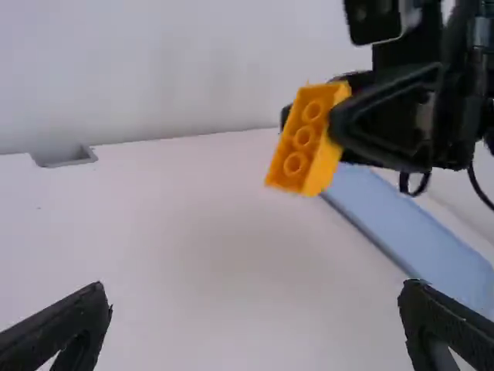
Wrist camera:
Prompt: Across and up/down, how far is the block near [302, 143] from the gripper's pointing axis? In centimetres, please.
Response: Shift 2.6 cm right and 2.2 cm up.

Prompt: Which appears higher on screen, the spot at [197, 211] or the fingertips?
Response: The spot at [197, 211] is higher in the picture.

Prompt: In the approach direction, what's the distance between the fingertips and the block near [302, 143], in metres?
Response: Around 0.089 m forward.

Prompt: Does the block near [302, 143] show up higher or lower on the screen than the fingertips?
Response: The block near [302, 143] is higher in the image.

